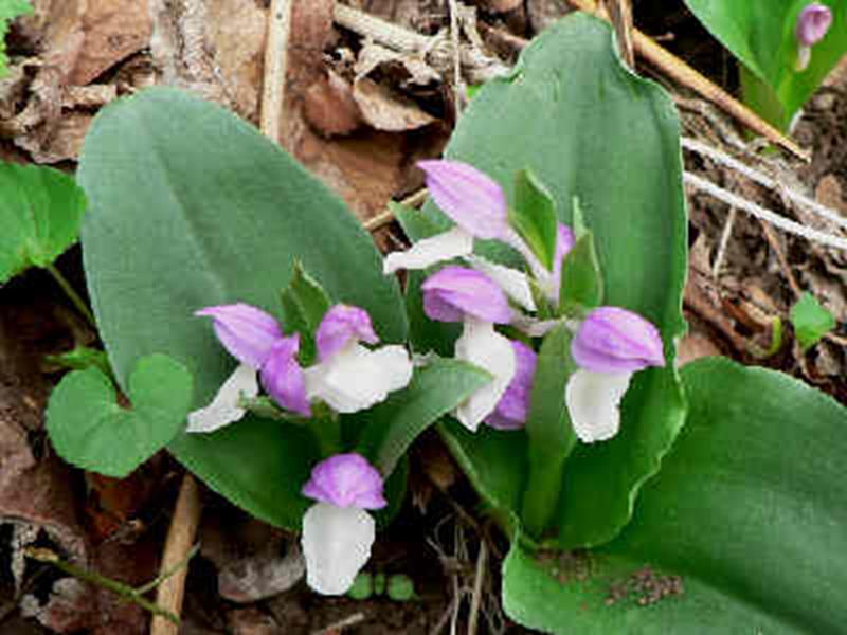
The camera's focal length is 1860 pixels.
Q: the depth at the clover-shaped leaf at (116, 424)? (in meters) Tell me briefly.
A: The estimated depth of the clover-shaped leaf at (116, 424) from the camera is 0.347m.
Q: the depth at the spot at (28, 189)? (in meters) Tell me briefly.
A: The estimated depth of the spot at (28, 189) from the camera is 0.376m.
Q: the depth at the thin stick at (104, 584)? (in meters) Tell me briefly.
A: The estimated depth of the thin stick at (104, 584) from the camera is 0.369m.
